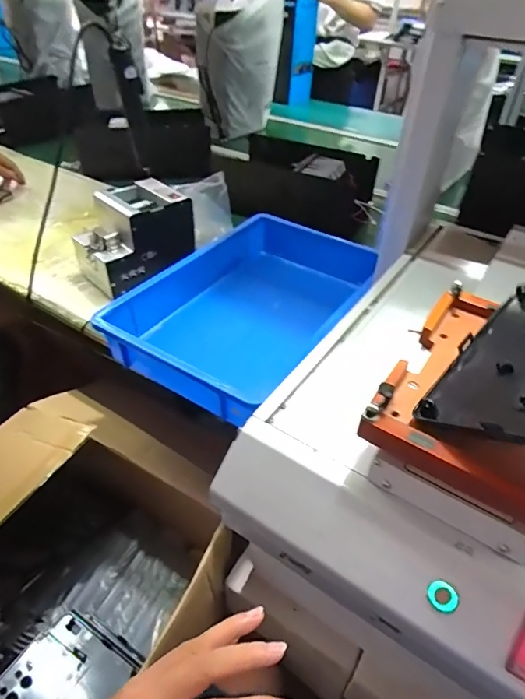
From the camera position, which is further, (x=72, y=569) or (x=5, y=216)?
(x=5, y=216)

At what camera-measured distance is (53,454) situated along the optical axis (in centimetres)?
60.5

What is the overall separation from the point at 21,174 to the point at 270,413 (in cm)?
105.0

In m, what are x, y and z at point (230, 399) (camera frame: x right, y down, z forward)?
(-0.039, 0.062, 0.567)

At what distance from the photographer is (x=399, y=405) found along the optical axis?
1.196ft

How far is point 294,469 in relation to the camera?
15.06 inches

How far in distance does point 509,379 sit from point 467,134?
41.28 inches

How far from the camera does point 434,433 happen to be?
33.7cm

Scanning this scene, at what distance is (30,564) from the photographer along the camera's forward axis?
58.4 cm

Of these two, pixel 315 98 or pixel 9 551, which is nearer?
pixel 9 551

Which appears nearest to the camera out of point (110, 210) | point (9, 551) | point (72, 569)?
point (9, 551)

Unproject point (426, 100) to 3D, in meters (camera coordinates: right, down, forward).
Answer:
(0.191, -0.291, 0.532)

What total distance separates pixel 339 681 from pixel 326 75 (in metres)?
2.137

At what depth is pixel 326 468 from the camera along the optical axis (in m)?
0.376

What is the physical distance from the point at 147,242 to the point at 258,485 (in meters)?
0.530

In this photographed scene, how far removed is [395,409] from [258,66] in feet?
4.771

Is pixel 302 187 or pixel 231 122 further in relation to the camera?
pixel 231 122

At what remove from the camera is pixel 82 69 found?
6.149 feet

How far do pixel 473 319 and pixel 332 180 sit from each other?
70.5 cm

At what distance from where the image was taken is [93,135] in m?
1.254

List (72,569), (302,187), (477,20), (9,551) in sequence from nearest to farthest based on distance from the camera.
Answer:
1. (477,20)
2. (9,551)
3. (72,569)
4. (302,187)

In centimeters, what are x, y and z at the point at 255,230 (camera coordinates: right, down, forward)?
(-1.4, -22.8, 87.1)

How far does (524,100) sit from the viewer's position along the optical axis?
126.0cm
